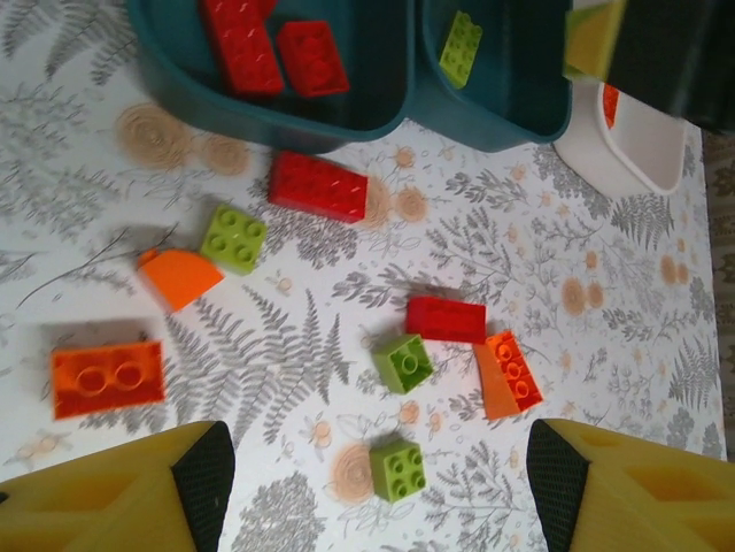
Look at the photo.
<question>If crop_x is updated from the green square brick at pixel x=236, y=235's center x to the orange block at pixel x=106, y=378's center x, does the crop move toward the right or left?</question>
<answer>left</answer>
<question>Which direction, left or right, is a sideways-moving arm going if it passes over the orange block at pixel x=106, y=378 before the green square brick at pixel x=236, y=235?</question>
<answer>right</answer>
